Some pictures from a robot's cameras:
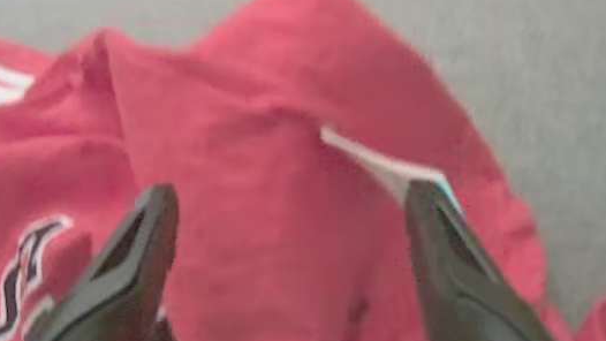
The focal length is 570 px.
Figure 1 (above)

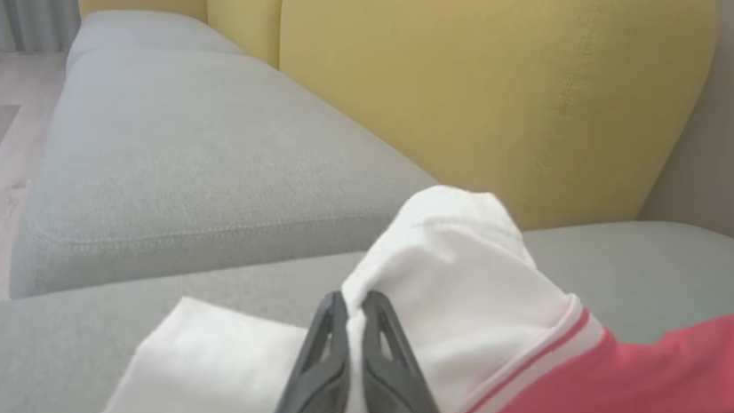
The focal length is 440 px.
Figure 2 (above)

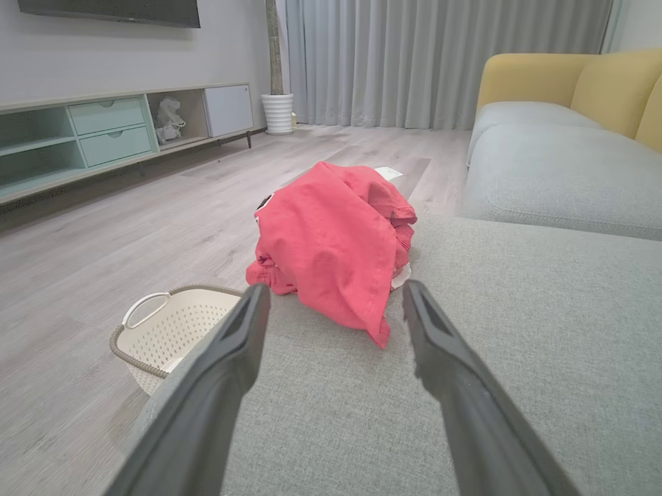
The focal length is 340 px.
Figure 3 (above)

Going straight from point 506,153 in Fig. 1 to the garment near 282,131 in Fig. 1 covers 4 inches.
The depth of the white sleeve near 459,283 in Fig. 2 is 5 inches.
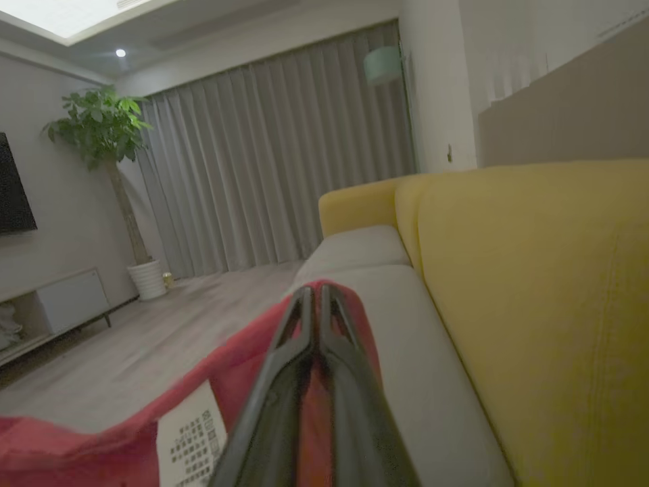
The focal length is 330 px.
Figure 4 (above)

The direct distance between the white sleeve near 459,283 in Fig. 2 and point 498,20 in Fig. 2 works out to 24 inches.
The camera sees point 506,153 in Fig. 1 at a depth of 8 inches.
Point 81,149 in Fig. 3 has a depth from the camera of 65 inches.
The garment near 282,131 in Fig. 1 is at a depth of 5 inches.
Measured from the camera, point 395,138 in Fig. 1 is 5 inches away.
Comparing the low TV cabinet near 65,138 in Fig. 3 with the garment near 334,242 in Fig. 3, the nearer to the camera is the garment.
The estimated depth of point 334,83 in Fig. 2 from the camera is 44 inches.
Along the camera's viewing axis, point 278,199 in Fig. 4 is 147 inches out.
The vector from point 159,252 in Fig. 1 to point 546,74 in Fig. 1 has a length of 7 inches.
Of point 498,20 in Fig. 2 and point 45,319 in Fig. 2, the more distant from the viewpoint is point 498,20 in Fig. 2.
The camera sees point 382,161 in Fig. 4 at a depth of 140 inches.
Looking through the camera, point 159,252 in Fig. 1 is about 4 inches away.
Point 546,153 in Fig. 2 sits 24 inches from the camera.
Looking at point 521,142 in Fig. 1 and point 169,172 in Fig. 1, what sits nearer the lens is point 169,172 in Fig. 1.
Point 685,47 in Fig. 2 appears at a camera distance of 24 inches.
